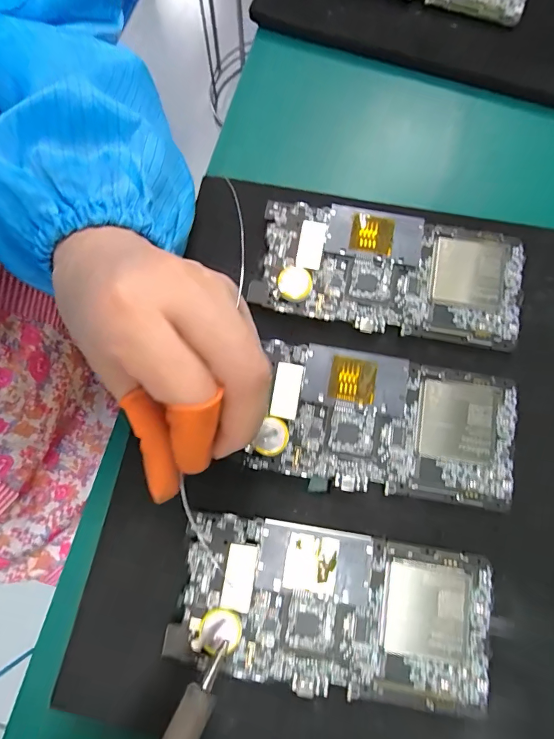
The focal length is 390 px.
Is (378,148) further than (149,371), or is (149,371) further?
(378,148)

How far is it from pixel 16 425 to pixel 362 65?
1.200 feet

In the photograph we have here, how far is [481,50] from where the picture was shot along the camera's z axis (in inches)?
10.93

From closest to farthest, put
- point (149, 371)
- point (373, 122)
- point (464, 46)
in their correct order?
point (149, 371)
point (464, 46)
point (373, 122)

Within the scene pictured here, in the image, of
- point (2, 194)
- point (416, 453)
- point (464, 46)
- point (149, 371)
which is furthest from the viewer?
point (464, 46)

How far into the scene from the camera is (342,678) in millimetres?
185

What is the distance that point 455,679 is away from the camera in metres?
0.185

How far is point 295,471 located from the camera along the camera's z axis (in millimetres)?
210

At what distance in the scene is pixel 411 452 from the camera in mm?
212

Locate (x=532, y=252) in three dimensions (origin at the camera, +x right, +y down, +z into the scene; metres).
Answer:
(0.151, -0.068, 0.238)

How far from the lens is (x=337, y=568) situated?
19.6 centimetres

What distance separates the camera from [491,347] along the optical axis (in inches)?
8.85

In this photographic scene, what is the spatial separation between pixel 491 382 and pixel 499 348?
2.2cm

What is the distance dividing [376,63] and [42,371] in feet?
1.087

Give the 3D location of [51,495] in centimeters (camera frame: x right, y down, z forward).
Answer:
(-20.4, 11.4, 35.2)

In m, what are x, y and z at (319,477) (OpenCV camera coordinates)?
(0.023, 0.058, 0.209)

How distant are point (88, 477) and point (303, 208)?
0.293 m

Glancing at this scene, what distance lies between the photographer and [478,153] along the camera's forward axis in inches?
13.25

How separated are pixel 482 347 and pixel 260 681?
0.683 ft

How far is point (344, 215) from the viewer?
242 mm

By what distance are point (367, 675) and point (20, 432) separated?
284mm

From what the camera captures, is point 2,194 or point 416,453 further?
point 416,453
